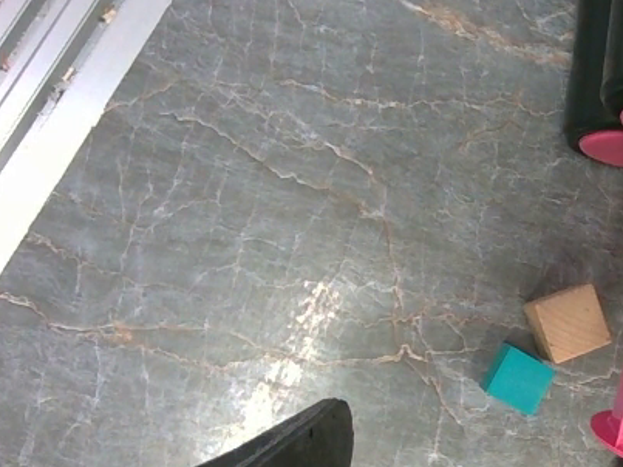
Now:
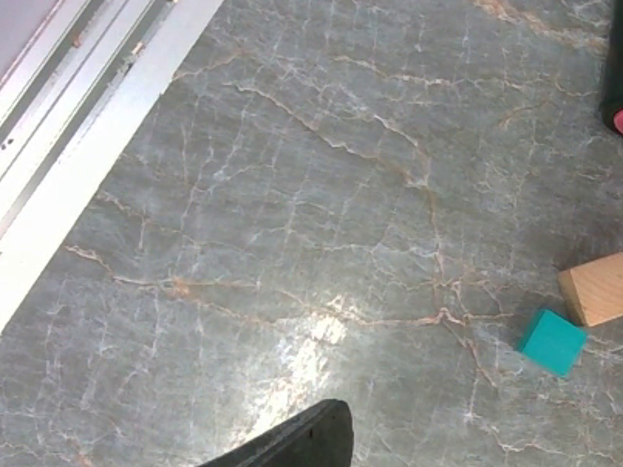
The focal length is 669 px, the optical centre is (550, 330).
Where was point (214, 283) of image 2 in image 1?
[158, 327]
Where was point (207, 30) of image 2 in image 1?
[142, 55]
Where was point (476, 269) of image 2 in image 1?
[438, 303]
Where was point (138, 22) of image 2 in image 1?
[67, 47]
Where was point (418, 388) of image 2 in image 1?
[379, 429]
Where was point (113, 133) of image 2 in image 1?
[43, 170]
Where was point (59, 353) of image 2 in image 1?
out of view
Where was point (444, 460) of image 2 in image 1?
out of view
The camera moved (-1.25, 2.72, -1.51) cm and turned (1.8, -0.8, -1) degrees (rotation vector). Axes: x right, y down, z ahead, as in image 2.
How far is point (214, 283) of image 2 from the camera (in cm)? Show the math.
In image 1: (158, 327)
Lens distortion: small
With the camera's turn undone = (158, 327) rotated by (-1.8, 0.8, 1) degrees = (170, 341)
Disparity in y = 341 - 283 = 58 px
Pixels from centre = 341 - 330 = 11 px
Depth = (focal length × move down - pixels from centre × move ahead) / disparity = (669 × 2.72 - 11 × (-1.51)) / 58 = (1819.68 - (-16.61)) / 58 = 1836.29 / 58 = 31.7 cm
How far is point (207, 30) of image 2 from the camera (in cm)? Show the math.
In image 1: (142, 55)
Lens distortion: small
With the camera's turn undone = (142, 55) rotated by (-1.8, 0.8, 1) degrees = (164, 75)
Disparity in y = 75 - 30 = 45 px
Pixels from centre = 75 - 330 = -255 px
Depth = (focal length × move down - pixels from centre × move ahead) / disparity = (669 × 2.72 - (-255) × (-1.51)) / 45 = (1819.68 - 385.05) / 45 = 1434.63 / 45 = 31.9 cm
